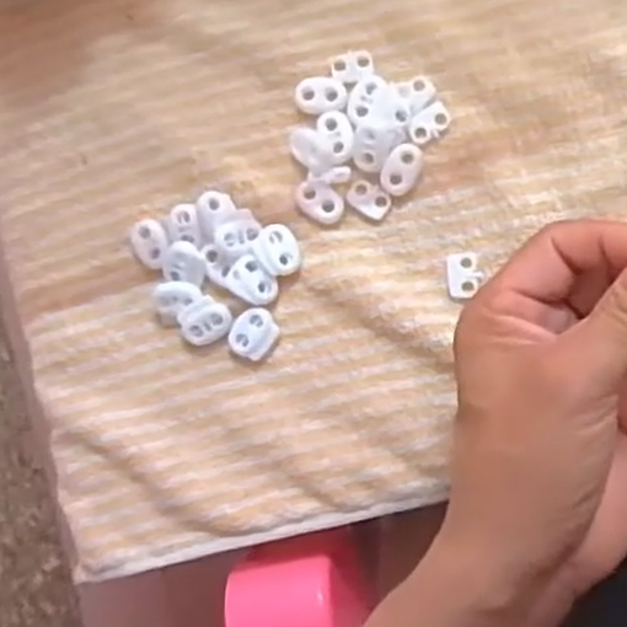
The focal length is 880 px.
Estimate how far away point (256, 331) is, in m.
0.376
